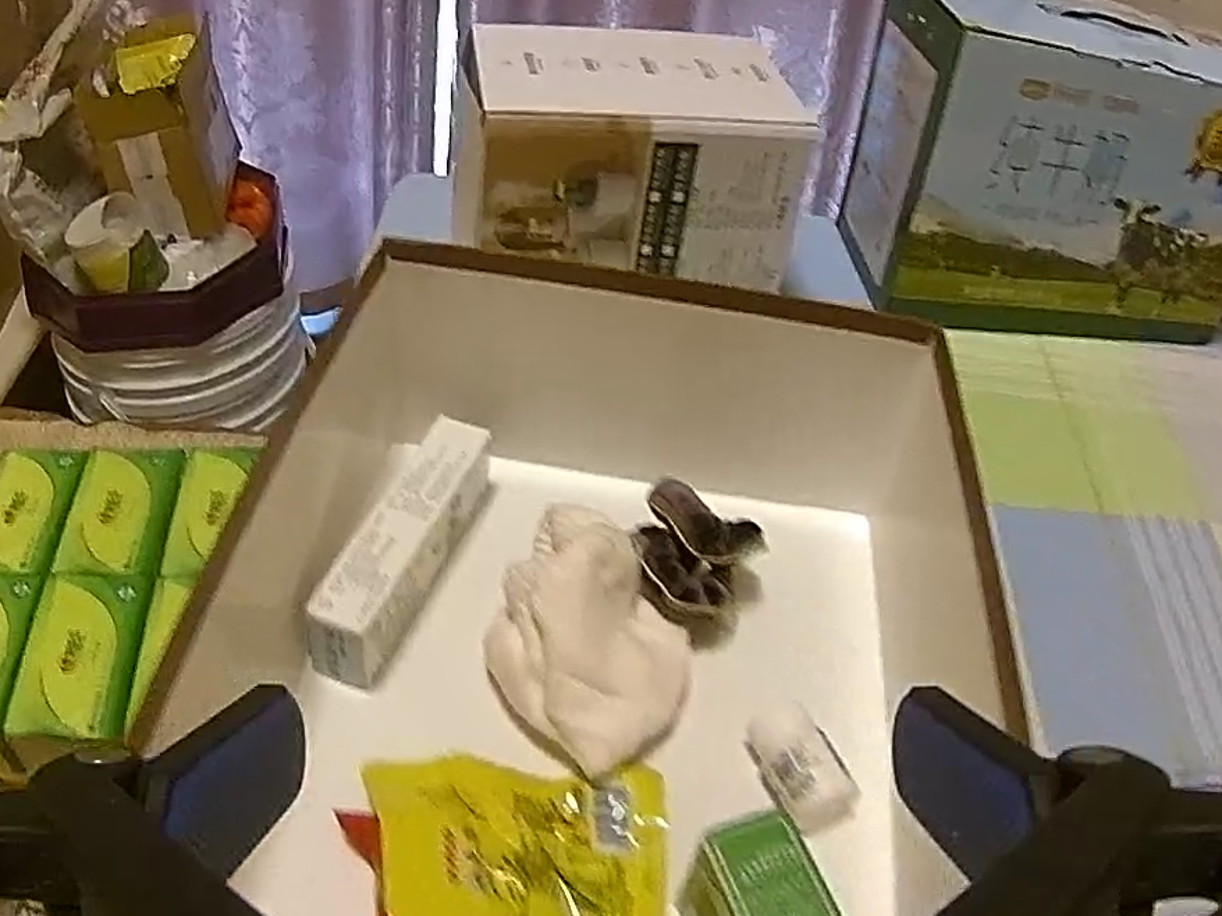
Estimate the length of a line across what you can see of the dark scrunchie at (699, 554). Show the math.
Actual size ~ 4.5 cm
Edge pixels: (657, 606), (712, 509)
Size in pixels = sqrt((712 - 657)**2 + (606 - 509)**2) = 112 px
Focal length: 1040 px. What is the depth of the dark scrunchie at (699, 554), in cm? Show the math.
Distance from the camera = focal length * actual size / size in pixels = 1040 * 4.5 / 112 = 41.8 cm
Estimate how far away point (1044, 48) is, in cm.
49.2
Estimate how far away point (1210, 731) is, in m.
0.405
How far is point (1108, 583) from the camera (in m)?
0.471
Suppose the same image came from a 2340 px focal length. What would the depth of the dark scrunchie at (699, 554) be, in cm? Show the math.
Distance from the camera = focal length * actual size / size in pixels = 2340 * 4.5 / 112 = 94.0 cm
